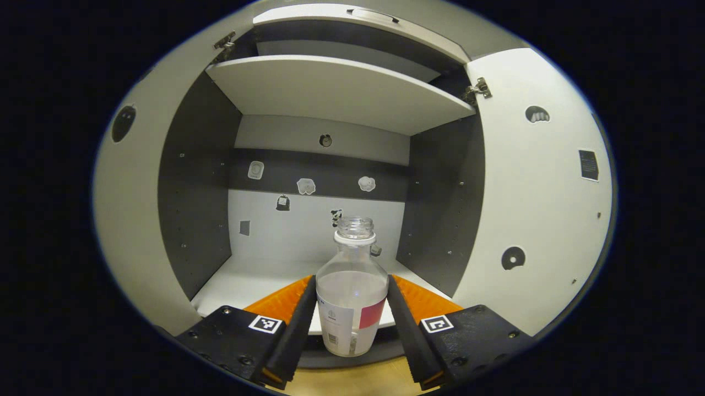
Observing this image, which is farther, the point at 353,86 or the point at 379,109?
the point at 379,109

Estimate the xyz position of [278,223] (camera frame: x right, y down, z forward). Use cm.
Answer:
(-18.5, 6.5, 41.6)

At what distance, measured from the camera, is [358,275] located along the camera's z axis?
0.366ft

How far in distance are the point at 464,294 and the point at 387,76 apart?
0.44 meters

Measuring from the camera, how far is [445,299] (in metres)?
0.09

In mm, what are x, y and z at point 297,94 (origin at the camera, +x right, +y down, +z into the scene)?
(-109, -242, 279)

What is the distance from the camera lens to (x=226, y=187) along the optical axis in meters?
0.35

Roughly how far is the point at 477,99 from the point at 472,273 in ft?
1.22

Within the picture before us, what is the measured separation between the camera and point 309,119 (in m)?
0.40

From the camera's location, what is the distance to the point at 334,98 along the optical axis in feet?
0.99

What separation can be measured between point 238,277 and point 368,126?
537mm

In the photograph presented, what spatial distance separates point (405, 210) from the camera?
500mm

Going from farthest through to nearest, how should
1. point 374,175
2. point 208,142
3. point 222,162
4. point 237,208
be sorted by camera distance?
1. point 374,175
2. point 237,208
3. point 222,162
4. point 208,142

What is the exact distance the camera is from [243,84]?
0.692 feet

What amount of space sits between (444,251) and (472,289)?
122 millimetres

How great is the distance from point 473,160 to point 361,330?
1.124ft

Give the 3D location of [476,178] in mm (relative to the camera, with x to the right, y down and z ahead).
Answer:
(226, -46, 258)

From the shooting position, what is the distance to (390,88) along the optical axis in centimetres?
24.3

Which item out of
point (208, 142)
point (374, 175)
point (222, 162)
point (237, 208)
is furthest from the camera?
point (374, 175)

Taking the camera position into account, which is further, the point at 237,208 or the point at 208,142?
the point at 237,208

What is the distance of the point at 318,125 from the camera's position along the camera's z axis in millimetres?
413

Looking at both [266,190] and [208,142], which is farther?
[266,190]

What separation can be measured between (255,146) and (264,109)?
108mm
